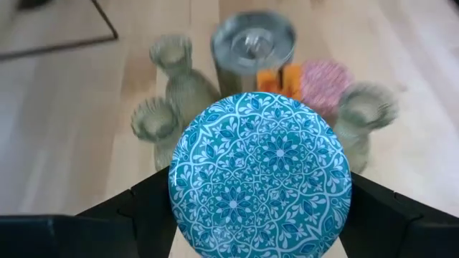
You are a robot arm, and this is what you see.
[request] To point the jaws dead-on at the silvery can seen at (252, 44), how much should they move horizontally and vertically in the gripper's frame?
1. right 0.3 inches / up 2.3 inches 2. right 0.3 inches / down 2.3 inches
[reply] 1. right 0.3 inches / up 2.3 inches
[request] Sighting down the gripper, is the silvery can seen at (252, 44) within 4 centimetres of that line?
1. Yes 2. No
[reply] 2. No
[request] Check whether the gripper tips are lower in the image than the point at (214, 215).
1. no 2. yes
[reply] 1. no
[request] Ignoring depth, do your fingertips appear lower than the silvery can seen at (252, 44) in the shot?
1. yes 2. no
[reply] 1. yes
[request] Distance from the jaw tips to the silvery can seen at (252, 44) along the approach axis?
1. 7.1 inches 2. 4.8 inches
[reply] 2. 4.8 inches
